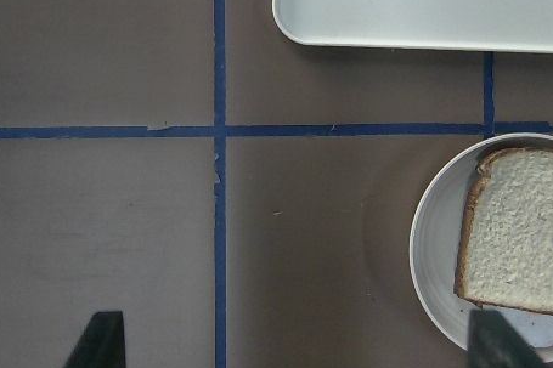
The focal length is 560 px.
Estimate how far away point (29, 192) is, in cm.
49.7
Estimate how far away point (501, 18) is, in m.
0.502
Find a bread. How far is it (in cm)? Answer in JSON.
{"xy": [526, 252], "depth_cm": 47.1}
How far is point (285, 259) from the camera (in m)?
0.502
